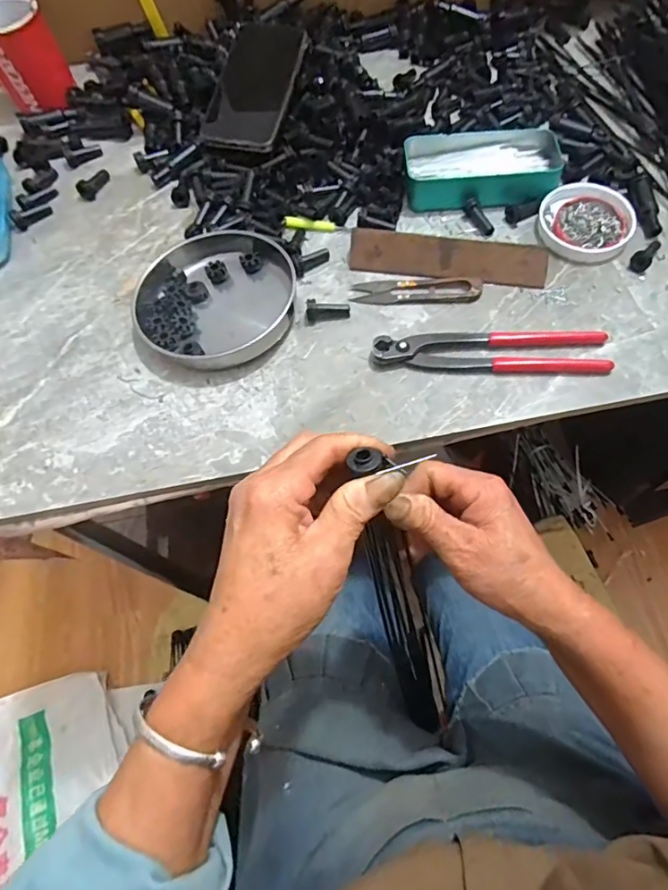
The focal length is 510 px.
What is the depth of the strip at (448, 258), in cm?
47.3
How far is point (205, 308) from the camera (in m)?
0.446
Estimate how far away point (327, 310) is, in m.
0.449
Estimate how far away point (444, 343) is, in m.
0.427
